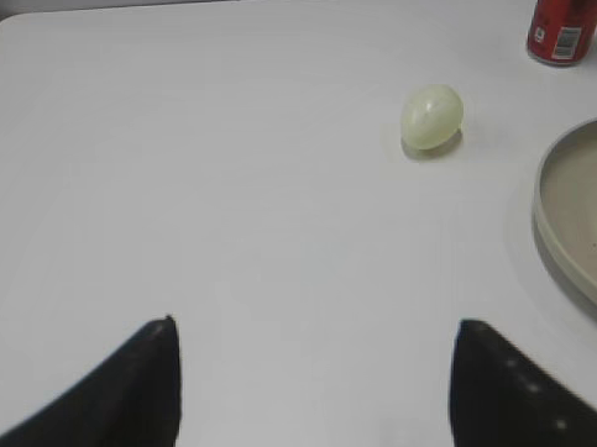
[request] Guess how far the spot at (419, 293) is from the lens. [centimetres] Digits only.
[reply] 38.7
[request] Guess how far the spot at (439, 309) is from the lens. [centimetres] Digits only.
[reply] 37.9
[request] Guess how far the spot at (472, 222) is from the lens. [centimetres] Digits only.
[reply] 42.4
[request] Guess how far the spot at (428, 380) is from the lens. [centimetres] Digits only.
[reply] 34.9
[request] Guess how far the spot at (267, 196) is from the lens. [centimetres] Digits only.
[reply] 44.9
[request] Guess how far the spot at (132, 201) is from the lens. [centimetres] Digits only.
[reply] 45.3
